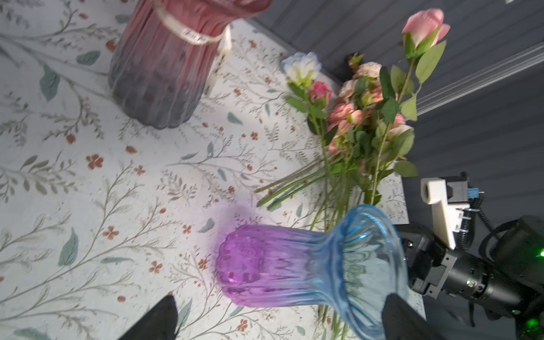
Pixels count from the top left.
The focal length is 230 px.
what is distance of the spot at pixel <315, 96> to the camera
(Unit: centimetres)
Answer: roughly 52.4 cm
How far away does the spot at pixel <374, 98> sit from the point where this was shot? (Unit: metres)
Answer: roughly 0.563 m
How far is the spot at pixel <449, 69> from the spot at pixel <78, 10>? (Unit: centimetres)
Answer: roughly 86.8 cm
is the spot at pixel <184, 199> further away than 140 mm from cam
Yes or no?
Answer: yes
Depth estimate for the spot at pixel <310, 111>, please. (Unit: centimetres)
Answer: roughly 51.5 cm
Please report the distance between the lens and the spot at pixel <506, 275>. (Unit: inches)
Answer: roughly 10.6 in
